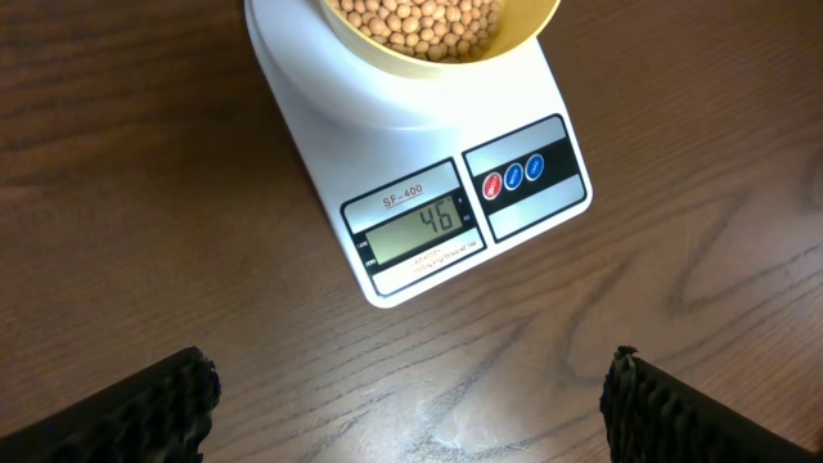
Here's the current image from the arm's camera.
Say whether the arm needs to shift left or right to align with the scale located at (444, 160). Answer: Right.
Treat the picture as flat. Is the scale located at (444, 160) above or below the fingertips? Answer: Above.
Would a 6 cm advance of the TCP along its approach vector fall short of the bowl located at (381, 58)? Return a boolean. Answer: True
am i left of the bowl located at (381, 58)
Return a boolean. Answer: False
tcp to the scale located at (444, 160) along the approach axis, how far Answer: 151 mm.
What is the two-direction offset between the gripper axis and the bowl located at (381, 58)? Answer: 14 mm to the left / 61 mm up.
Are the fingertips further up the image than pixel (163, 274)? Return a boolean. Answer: False.
